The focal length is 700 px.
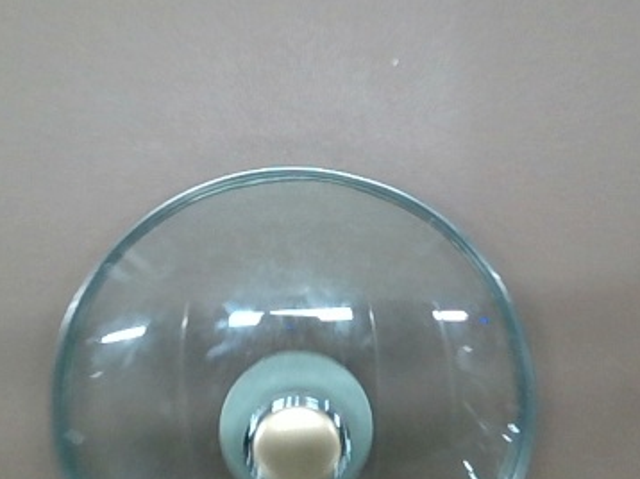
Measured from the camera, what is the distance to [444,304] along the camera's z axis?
35.1 cm

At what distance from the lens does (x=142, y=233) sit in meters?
0.34

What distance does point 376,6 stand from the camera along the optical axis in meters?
0.34

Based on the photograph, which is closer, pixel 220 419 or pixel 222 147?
pixel 220 419

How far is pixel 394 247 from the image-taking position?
34.9cm

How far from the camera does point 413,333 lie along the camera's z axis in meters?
0.35

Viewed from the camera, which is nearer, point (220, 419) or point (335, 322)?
point (220, 419)

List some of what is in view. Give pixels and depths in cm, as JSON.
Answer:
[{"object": "lid", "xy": [290, 404], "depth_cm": 30.5}]

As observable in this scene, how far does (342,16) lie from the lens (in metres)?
0.34

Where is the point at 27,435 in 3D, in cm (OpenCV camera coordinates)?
(-14.7, 9.9, 34.4)

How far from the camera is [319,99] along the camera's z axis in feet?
1.13

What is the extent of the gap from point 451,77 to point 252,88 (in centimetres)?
9.9

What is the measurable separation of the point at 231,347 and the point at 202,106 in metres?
0.12

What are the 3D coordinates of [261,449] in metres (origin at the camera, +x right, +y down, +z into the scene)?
(-0.025, 0.092, 0.301)

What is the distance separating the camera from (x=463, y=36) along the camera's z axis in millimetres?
347

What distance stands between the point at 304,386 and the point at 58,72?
0.19 metres

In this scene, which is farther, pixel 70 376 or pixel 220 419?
pixel 70 376

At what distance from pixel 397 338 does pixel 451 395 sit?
4.0cm
